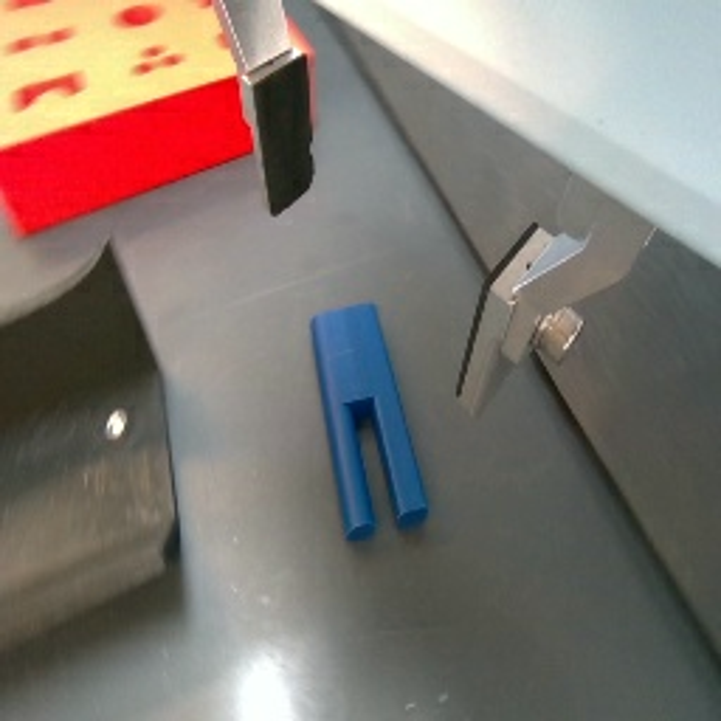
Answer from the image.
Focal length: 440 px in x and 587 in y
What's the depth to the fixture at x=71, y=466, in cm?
22
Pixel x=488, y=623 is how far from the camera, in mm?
191
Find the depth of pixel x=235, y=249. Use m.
0.30
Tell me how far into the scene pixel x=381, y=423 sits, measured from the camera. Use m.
0.22
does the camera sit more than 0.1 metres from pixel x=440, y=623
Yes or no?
Yes
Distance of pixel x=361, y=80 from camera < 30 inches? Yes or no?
Yes
